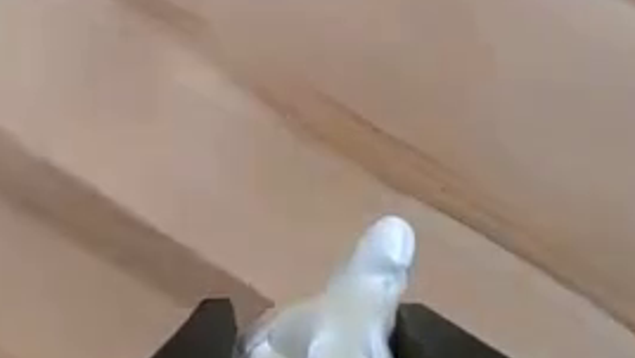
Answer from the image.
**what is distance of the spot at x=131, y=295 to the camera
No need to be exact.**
168 mm.

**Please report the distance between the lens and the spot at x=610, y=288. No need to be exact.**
155 mm.

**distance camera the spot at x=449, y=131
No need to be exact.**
154 mm.

